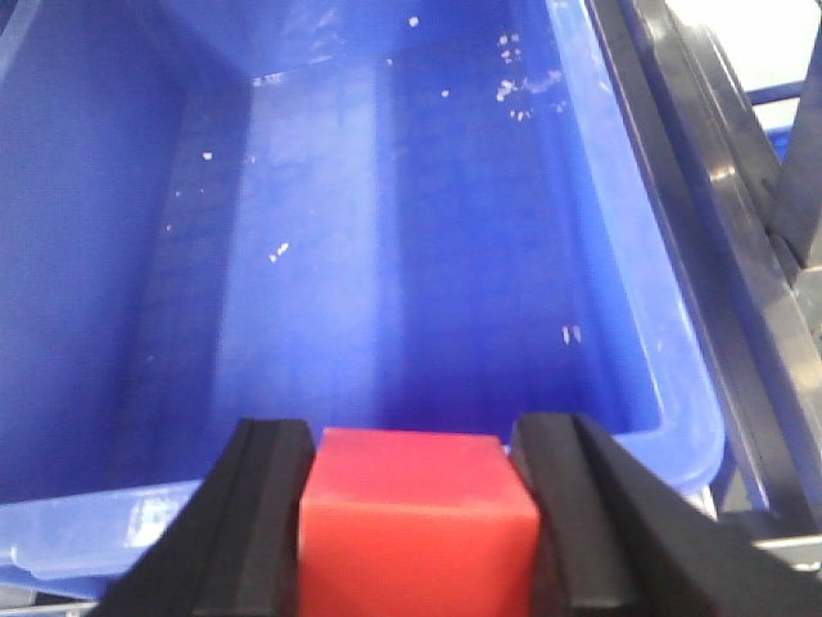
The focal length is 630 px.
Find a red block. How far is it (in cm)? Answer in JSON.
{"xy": [420, 521], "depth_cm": 8.3}
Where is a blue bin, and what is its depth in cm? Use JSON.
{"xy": [332, 212], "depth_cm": 50.2}
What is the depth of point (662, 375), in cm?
20.6
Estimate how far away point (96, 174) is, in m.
0.461
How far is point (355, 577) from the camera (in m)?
0.078
